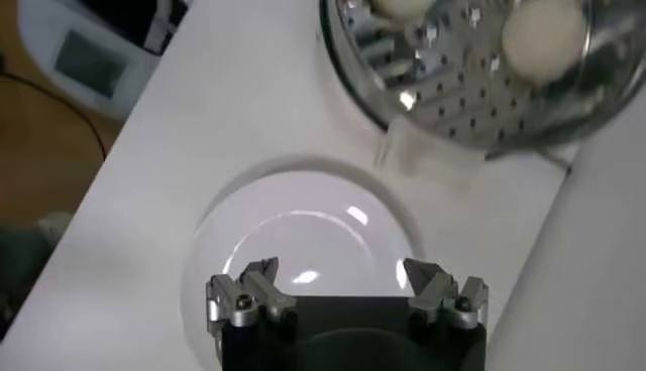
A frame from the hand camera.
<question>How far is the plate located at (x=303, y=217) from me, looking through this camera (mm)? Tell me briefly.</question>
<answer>Roughly 447 mm from the viewpoint.</answer>
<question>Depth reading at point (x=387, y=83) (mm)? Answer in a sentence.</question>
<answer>I'd say 322 mm.</answer>
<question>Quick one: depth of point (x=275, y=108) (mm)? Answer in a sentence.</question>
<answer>It's 452 mm away.</answer>
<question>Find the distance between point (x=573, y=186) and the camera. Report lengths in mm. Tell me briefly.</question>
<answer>Close to 489 mm.</answer>
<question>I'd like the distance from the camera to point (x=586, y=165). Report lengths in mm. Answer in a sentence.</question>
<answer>The depth is 485 mm.</answer>
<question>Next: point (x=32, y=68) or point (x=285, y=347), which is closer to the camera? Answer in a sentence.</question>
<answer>The nearer one is point (x=285, y=347).</answer>
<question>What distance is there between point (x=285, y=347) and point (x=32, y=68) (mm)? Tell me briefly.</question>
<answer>Straight line: 1246 mm.</answer>
